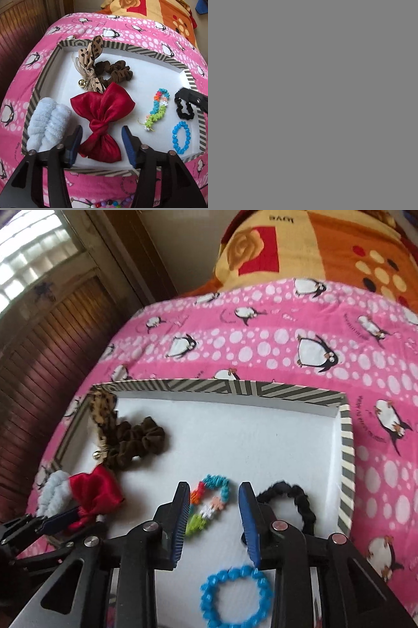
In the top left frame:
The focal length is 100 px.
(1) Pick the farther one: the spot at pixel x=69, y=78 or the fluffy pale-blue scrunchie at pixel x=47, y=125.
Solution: That's the spot at pixel x=69, y=78.
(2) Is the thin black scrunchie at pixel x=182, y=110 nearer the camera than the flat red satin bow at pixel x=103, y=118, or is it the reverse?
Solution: The flat red satin bow is the nearer one.
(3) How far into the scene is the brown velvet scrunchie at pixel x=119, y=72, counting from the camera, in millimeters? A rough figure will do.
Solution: That's 156 mm.
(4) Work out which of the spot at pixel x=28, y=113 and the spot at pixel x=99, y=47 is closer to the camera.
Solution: Should be the spot at pixel x=28, y=113.
